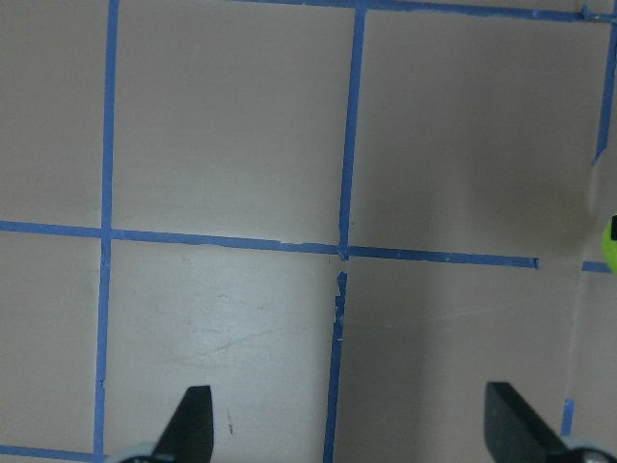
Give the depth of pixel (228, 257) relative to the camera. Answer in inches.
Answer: Approximately 17.8 in.
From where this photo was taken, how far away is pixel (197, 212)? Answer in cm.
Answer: The depth is 44.9 cm.
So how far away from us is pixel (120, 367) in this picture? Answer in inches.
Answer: It's 18.2 in away.
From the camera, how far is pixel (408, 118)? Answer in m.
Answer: Pixel (408, 118) sits about 0.436 m away.
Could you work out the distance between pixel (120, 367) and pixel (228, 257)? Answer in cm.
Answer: About 16.3 cm apart.
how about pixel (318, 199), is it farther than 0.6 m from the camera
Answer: No
